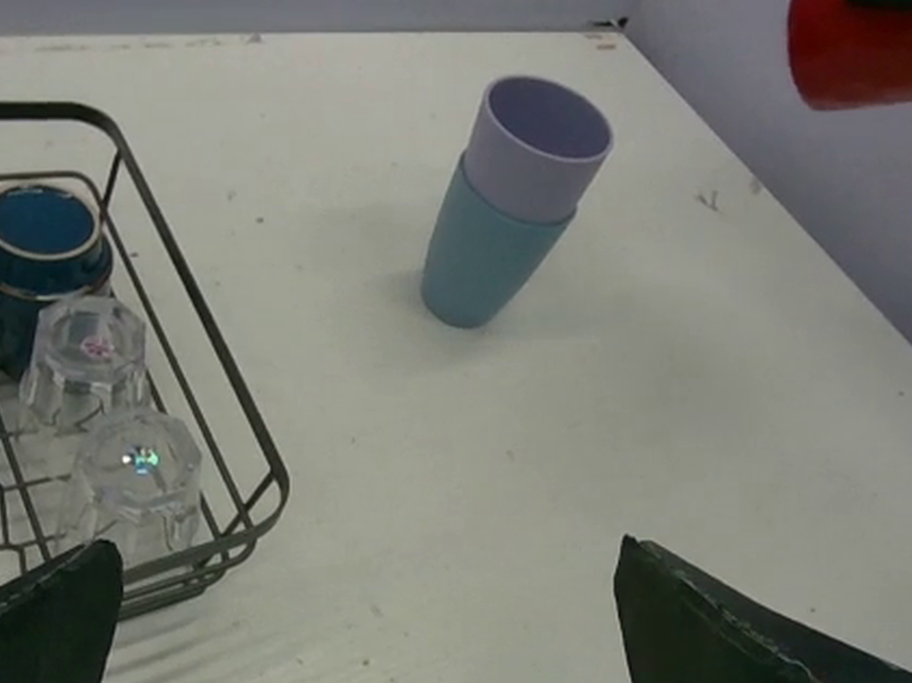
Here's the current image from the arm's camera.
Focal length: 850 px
What's the lateral misalignment of the tall lavender tumbler relative to the jaws?
Answer: right by 6.7 cm
Along the approach direction, how far is the blue cup seen at (x=35, y=251) past the fingertips?
Answer: about 22.8 cm
Is the blue cup seen at (x=35, y=251) on the gripper's right or left side?
Answer: left
What forward advance puts the fingertips level with the red mug?
Answer: about 36.3 cm
Say whether the arm needs to shift left or right to align with the red mug.
Answer: right
